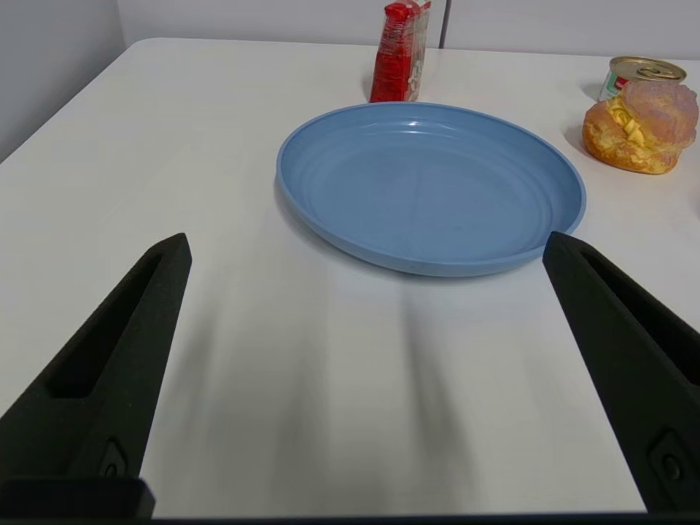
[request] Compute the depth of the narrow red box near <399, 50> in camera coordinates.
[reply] 15.9 inches
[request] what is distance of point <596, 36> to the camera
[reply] 23.0 inches
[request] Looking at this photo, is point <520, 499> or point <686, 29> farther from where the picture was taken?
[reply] Point <686, 29>
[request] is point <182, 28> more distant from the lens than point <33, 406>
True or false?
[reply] True
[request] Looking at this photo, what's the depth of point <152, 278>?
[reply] 3.9 inches
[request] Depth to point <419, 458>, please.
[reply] 7.4 inches
